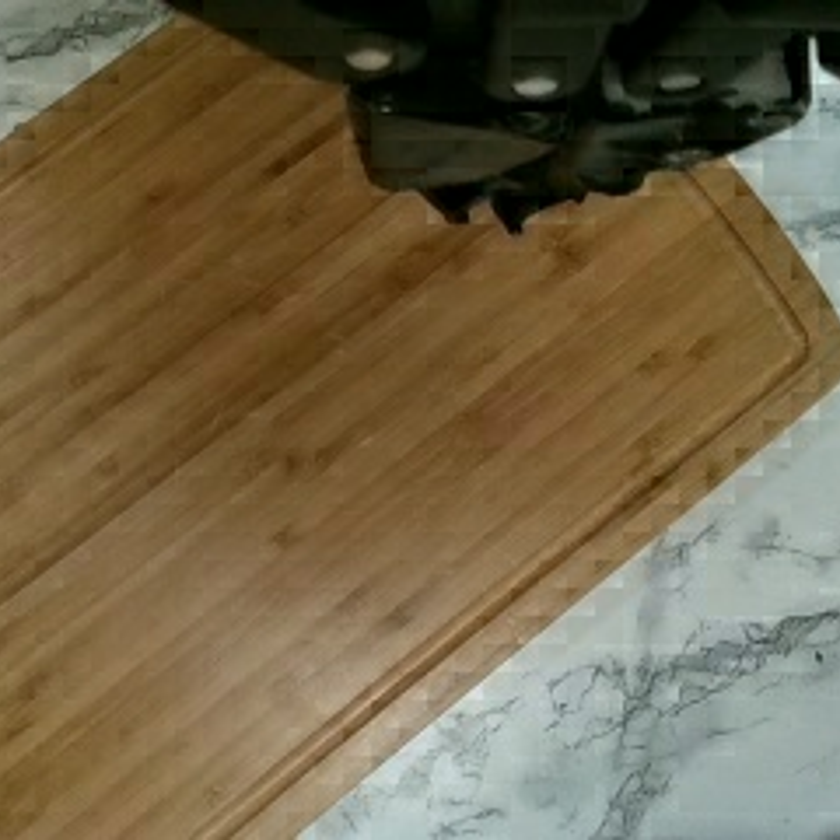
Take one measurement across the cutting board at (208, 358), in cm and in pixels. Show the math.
Actual size ≈ 29.5 cm
Endpoints: (34, 119), (456, 699)
Apparent size = √((456 − 34)² + (699 − 119)²) = 717 px
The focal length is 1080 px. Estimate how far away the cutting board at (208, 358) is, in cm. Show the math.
Distance = focal length × actual size / apparent size = 1080 × 29.5 / 717 = 44.4 cm
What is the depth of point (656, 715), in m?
0.42
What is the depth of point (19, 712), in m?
0.41
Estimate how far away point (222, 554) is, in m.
0.42
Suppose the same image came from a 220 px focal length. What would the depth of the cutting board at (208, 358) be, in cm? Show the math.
Distance = focal length × actual size / apparent size = 220 × 29.5 / 717 = 9.1 cm
